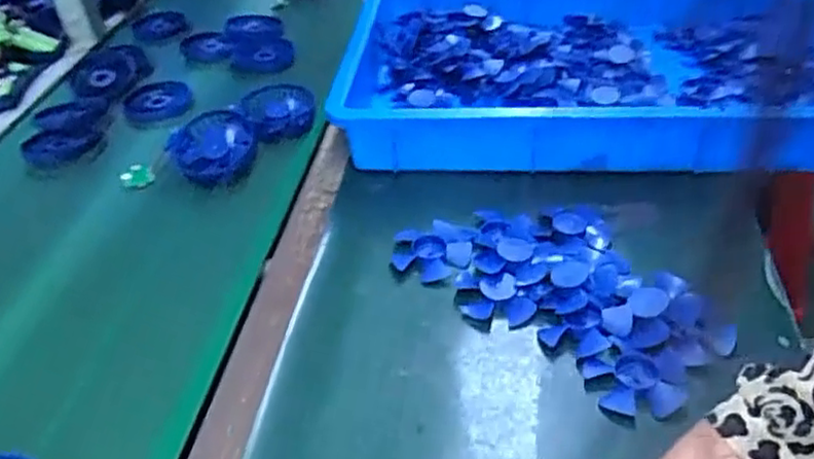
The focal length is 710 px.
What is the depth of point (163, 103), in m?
0.890
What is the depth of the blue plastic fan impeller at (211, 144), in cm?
76.8
